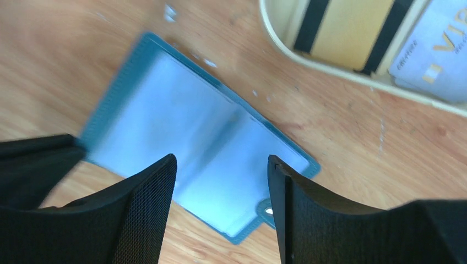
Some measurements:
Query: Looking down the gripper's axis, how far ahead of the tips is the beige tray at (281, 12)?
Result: about 7.7 cm
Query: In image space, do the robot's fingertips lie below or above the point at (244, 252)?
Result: above
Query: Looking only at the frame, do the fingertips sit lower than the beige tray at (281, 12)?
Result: yes
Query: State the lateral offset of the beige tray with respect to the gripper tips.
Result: right by 3.8 cm
